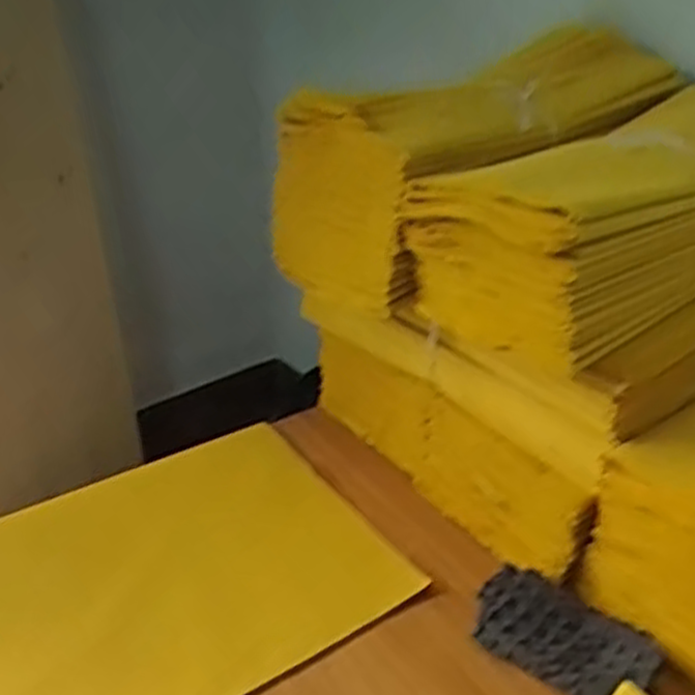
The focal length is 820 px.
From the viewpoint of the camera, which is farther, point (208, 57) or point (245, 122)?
point (245, 122)

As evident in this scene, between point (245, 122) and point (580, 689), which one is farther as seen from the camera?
point (245, 122)

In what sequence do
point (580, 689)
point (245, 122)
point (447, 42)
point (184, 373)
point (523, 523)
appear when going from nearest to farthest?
point (580, 689) < point (523, 523) < point (447, 42) < point (245, 122) < point (184, 373)

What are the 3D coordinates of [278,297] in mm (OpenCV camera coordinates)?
(-115, -82, 1344)

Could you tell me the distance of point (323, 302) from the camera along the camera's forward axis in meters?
0.648

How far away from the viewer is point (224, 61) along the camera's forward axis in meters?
1.111

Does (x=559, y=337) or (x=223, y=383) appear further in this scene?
(x=223, y=383)

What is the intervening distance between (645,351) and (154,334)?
97.7 cm

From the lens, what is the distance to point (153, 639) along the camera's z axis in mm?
512

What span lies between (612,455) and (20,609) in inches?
15.09

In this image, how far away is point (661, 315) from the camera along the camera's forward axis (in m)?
0.489

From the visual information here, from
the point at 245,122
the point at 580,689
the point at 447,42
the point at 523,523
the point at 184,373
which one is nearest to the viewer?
the point at 580,689

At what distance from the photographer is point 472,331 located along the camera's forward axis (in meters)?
0.532

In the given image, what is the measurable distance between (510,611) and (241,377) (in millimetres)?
908

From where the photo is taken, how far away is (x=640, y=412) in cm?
48.5

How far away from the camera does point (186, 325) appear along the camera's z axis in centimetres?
133.0

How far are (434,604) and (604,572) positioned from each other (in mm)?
110

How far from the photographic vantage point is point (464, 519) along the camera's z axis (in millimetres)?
601

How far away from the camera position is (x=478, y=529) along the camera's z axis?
1.937 ft

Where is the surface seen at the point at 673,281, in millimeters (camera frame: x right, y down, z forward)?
(196, -40, 491)

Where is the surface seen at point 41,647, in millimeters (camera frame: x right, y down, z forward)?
(-185, 182, 496)

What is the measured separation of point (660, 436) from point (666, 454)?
13 millimetres

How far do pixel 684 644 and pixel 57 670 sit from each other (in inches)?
14.50
